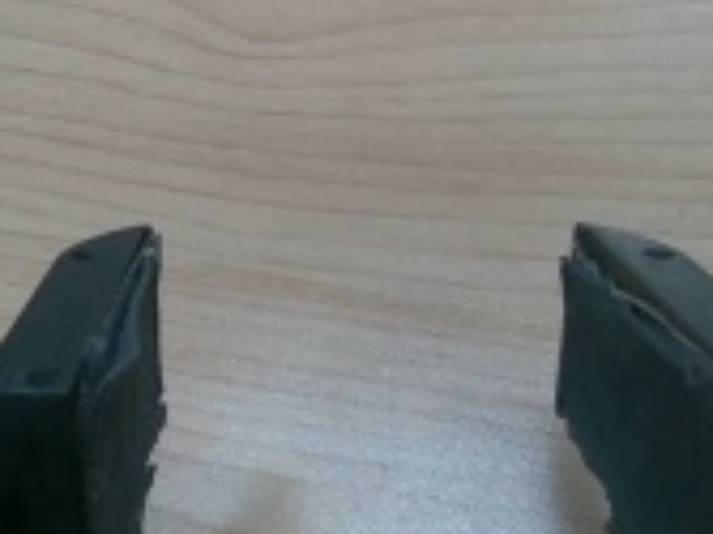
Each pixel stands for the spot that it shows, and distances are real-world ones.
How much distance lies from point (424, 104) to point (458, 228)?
0.026 metres

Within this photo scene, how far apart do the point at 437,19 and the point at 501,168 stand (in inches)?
1.41

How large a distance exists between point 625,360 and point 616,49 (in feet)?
0.286

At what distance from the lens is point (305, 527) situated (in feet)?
0.399

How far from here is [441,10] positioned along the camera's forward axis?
0.554ft

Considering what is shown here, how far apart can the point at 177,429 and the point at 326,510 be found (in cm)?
2.5

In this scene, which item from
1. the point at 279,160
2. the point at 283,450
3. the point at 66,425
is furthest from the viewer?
the point at 279,160

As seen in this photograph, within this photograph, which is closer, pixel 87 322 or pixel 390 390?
pixel 87 322

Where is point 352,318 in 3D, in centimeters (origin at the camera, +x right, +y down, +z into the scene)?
(-0.1, 0.7, 13.7)

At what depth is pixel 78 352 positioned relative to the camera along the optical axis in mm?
74

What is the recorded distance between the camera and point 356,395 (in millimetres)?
131

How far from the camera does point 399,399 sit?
130 millimetres

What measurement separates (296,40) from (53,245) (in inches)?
2.28

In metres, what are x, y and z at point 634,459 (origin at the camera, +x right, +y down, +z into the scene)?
(0.025, 0.017, 0.087)

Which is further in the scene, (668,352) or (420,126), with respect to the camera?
(420,126)

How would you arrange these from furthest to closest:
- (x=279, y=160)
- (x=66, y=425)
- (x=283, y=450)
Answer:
(x=279, y=160) > (x=283, y=450) > (x=66, y=425)

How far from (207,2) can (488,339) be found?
0.295 ft

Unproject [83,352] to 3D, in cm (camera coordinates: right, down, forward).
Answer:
(-2.2, 0.7, 7.4)

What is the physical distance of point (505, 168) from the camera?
0.487 ft

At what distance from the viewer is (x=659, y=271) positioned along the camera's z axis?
0.293 feet

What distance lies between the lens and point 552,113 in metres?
0.153

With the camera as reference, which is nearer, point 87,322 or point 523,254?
point 87,322

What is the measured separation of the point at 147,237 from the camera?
9.6cm
